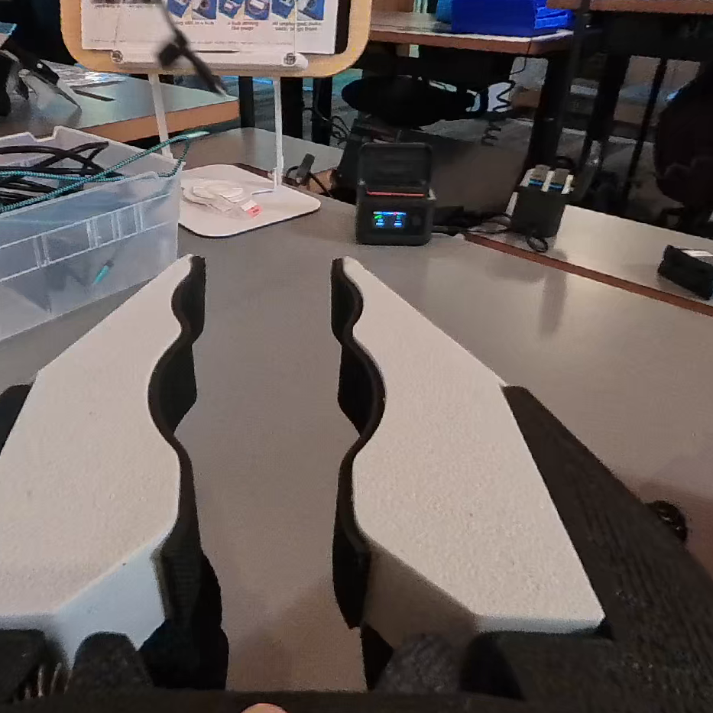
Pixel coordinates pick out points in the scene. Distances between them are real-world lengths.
Distance, pixel <17, 294> to pixel <147, 196>? Use a full sentence.
=> From pixel <17, 294> to pixel <147, 196> it is 13.4 centimetres.
which is nearer, pixel <520, 503> or pixel <396, 31>
Use a full sentence.
=> Between pixel <520, 503> and pixel <396, 31>, the lens is nearest to pixel <520, 503>.
Give the depth of pixel <92, 4> relative to the camera. Use a full sentence.
=> Pixel <92, 4> sits 61.1 centimetres from the camera.
Camera-to-pixel <147, 196> range? Use a full sentence.
=> By my estimate, pixel <147, 196> is 49.3 centimetres from the camera.
Which of these two is further from the camera: pixel <17, 294>, pixel <98, 41>? Use a full sentence.
=> Comparing how far pixel <17, 294> and pixel <98, 41> are from the camera, the farther is pixel <98, 41>.
Let me know the depth of pixel <220, 448>. Use a full sentence.
=> The depth of pixel <220, 448> is 36.6 centimetres.
